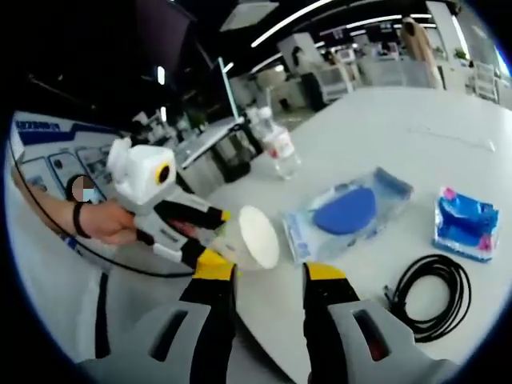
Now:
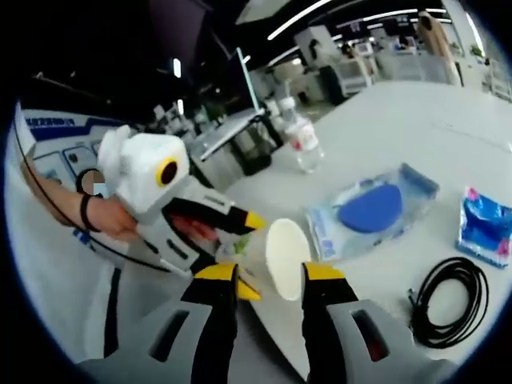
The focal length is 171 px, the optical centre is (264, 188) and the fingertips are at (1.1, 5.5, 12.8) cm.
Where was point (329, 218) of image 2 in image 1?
[304, 222]
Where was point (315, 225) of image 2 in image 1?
[290, 228]
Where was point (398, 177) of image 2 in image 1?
[373, 180]
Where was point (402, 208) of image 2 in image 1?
[375, 210]
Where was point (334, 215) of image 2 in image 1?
[309, 219]
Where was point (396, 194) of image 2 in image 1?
[370, 197]
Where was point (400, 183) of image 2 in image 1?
[374, 186]
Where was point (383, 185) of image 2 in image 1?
[358, 188]
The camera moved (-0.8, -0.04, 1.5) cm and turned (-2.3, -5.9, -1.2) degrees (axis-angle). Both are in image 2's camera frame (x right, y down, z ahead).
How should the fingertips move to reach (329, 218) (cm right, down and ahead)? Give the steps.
Same point in image 1: (304, 222)
Lens distortion: small
Corrected for the turn = (304, 222) rotated by (2.3, 5.9, 1.2) degrees = (322, 217)
Shift in x = 322 - 329 = -7 px, too small to triangulate
Depth ≈ 25.1 cm
Right of the camera ≈ 10.2 cm
Down from the camera ≈ 4.7 cm
From the fingertips = (right, down, depth) - fingertips = (10.2, 4.7, 25.1) - (1.1, 5.5, 12.8) = (9.1, -0.8, 12.3) cm
If I closed now, would that point be between the fingertips? no
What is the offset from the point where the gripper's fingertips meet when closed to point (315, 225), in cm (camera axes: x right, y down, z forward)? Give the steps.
Same point in image 1: (290, 228)
Lens distortion: small
Corrected for the turn = (290, 228) rotated by (2.3, 5.9, 1.2) degrees = (307, 222)
Shift in x = 307 - 315 = -8 px, too small to triangulate
Depth ≈ 23.7 cm
Right of the camera ≈ 7.5 cm
Down from the camera ≈ 5.4 cm
From the fingertips = (right, down, depth) - fingertips = (7.5, 5.4, 23.7) - (1.1, 5.5, 12.8) = (6.4, -0.1, 10.9) cm
If I closed now, would that point be between the fingertips? no
